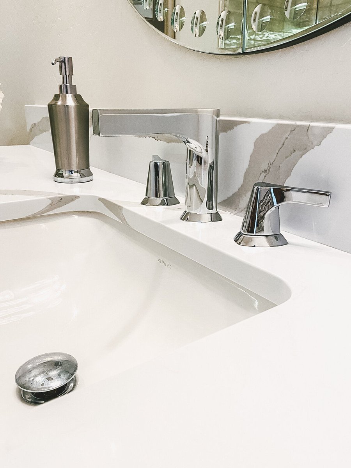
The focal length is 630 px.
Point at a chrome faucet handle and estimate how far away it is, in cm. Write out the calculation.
Position in the image: (268, 213)
Edge pixels: (234, 239), (325, 191)
Size in the image = √((325 - 234)² + (239 - 191)²) = 103 px
Actual size ≈ 11.2 cm
Distance = focal length × actual size / size in the image = 630 × 11.2 / 103 = 68.5 cm
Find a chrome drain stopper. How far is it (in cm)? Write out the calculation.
Position in the image: (46, 377)
Edge pixels: (20, 389), (77, 363)
Size in the image = √((77 - 20)² + (389 - 363)²) = 63 px
Actual size ≈ 6.5 cm
Distance = focal length × actual size / size in the image = 630 × 6.5 / 63 = 65.0 cm
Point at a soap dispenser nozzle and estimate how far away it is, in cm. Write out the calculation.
Position in the image: (66, 75)
Edge pixels: (62, 56), (69, 93)
Size in the image = √((69 - 62)² + (93 - 56)²) = 38 px
Actual size ≈ 5.7 cm
Distance = focal length × actual size / size in the image = 630 × 5.7 / 38 = 94.5 cm
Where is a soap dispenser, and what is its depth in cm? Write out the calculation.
Position in the image: (69, 128)
Edge pixels: (63, 56), (74, 183)
Size in the image = √((74 - 63)² + (183 - 56)²) = 127 px
Actual size ≈ 19.2 cm
Distance = focal length × actual size / size in the image = 630 × 19.2 / 127 = 95.2 cm
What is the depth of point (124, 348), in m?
0.72
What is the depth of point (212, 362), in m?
0.51
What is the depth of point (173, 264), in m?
0.75
